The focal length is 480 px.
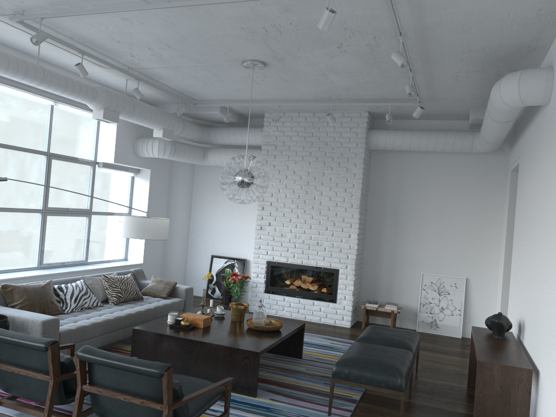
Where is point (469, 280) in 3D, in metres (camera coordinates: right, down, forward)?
(2.84, 1.07, 7.13)

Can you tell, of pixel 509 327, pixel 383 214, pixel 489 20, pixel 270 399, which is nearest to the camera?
pixel 489 20

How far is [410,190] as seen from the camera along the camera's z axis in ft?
24.5

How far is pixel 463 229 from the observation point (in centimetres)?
719

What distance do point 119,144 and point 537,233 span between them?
5.73 metres

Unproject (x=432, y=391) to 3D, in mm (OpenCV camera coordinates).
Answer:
(1500, 1779, 4676)

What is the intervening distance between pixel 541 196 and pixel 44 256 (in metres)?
24.5

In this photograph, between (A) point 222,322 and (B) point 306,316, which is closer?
(A) point 222,322

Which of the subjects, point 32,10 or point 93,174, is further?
point 93,174

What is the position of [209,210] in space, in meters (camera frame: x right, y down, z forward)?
(-1.23, 0.04, 8.66)

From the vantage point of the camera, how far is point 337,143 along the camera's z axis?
7.28m

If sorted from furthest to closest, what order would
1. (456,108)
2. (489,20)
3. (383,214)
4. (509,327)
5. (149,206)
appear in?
1. (149,206)
2. (383,214)
3. (456,108)
4. (509,327)
5. (489,20)

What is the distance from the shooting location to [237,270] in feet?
27.4

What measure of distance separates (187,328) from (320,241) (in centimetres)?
314

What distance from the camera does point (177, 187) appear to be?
8.63 metres

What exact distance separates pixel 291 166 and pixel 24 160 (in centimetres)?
1959

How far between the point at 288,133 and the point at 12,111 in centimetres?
1991

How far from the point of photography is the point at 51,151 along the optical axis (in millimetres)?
24738

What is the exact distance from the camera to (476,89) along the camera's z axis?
18.4ft

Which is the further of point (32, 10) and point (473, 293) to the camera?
point (473, 293)

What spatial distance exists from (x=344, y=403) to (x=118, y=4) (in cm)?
388

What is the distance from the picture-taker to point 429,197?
737cm

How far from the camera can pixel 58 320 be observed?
4.24 metres
